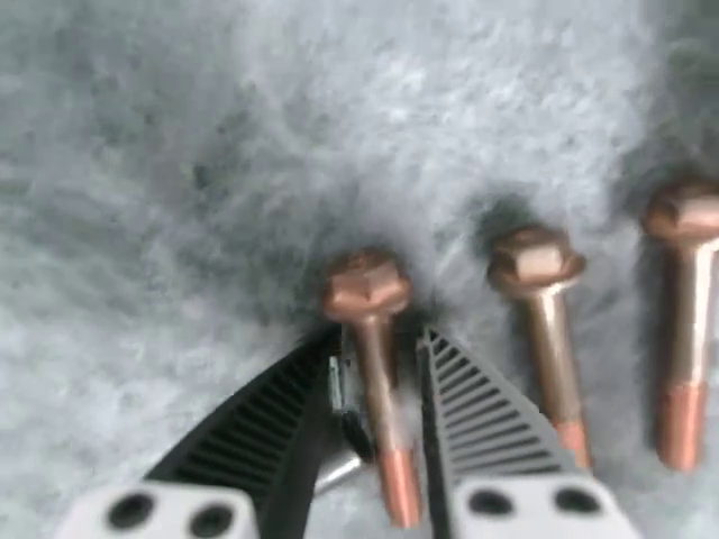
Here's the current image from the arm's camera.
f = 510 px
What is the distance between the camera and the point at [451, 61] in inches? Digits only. 4
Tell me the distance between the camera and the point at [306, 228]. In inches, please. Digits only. 4
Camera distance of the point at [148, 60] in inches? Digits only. 4
